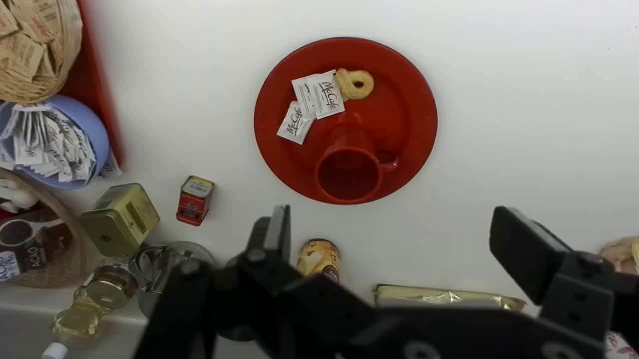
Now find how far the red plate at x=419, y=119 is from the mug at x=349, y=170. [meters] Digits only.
0.116

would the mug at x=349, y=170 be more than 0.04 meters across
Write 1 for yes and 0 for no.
1

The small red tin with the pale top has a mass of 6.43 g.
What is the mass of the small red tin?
The small red tin has a mass of 6.43 g.

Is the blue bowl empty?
No, the blue bowl is full of small packets.

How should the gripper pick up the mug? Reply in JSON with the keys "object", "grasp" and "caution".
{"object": "mug", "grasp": "close the fingers on the handle or on opposite sides of the body", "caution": "grip firmly but gently and avoid knocking the items beside it"}

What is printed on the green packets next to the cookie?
The packets are white, and they say McCafé.

